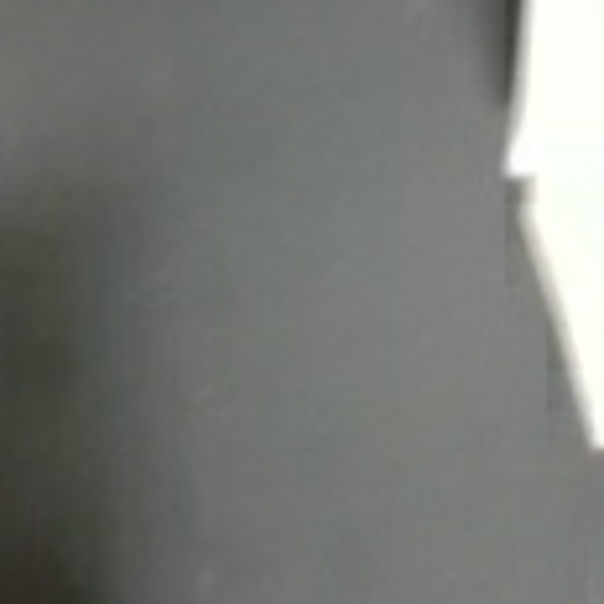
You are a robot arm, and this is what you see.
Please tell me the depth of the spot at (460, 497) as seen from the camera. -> ~0.181 m
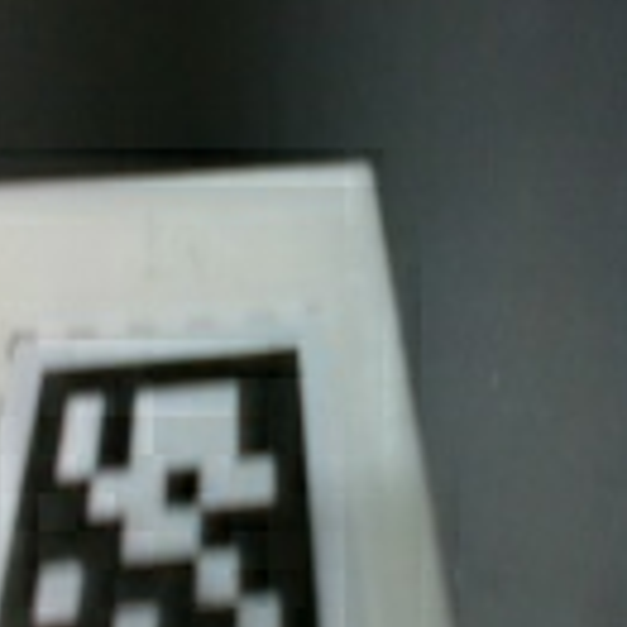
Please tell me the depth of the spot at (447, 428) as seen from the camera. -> ~0.143 m
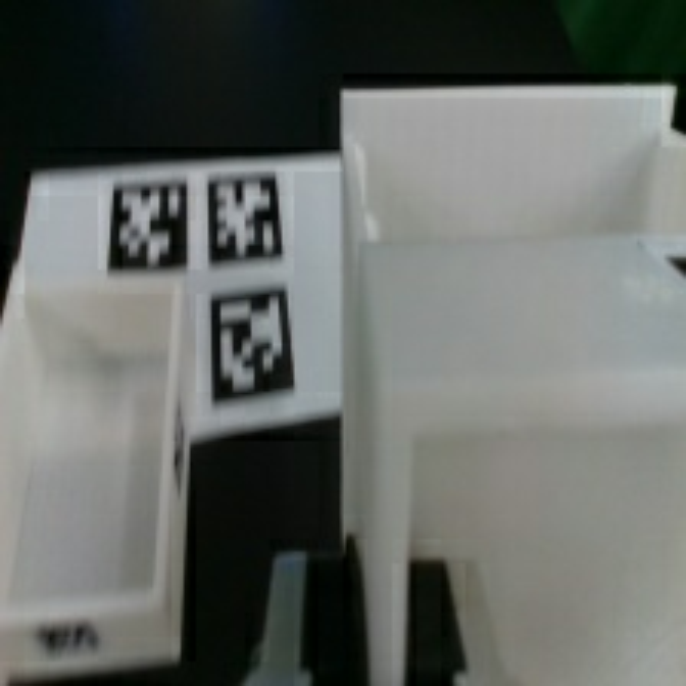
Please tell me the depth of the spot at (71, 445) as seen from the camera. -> ~0.271 m
